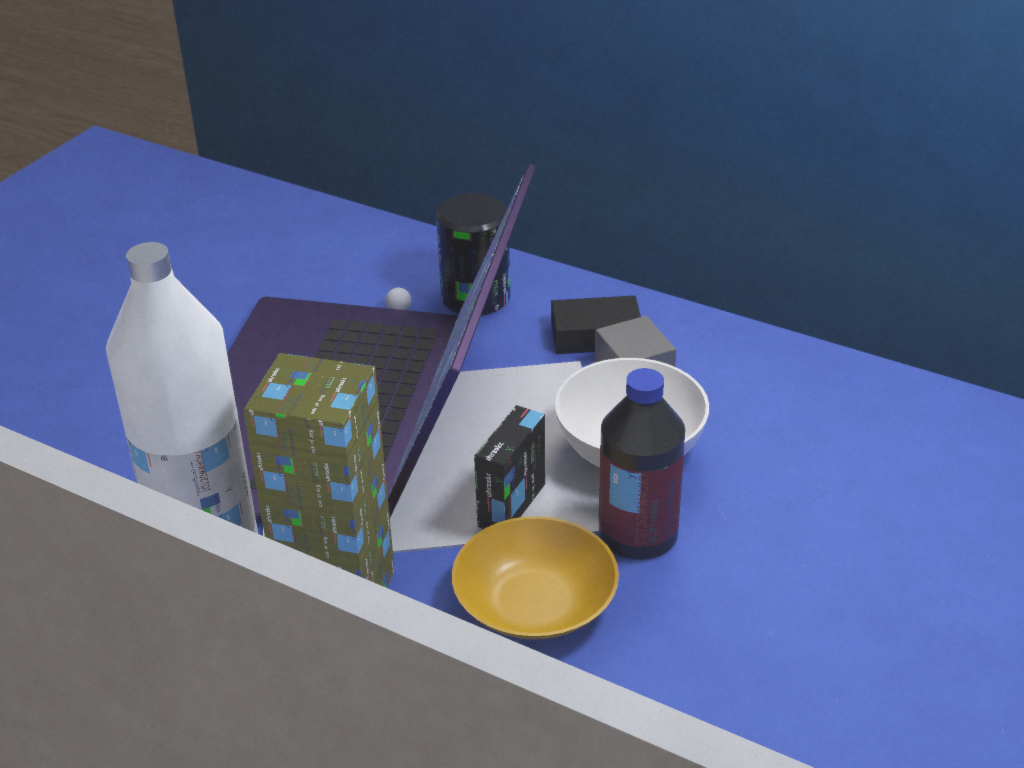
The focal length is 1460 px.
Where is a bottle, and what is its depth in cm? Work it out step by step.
Pixel: (177, 393)
Opposite edges: (118, 402), (231, 382)
Apparent size = sqrt((231 - 118)**2 + (402 - 382)**2) = 115 px
Physical size ~ 8.6 cm
Depth = focal length * physical size / apparent size = 1460 * 8.6 / 115 = 109.2 cm
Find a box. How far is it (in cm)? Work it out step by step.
Pixel: (510, 467)
Opposite edges: (509, 413), (509, 518)
Apparent size = 518 - 413 = 105 px
Physical size ~ 9.0 cm
Depth = focal length * physical size / apparent size = 1460 * 9.0 / 105 = 125.1 cm
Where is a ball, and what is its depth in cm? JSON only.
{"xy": [398, 299], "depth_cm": 151.7}
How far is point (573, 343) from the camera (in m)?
1.466
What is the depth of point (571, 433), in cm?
128.5
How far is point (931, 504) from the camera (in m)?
1.288
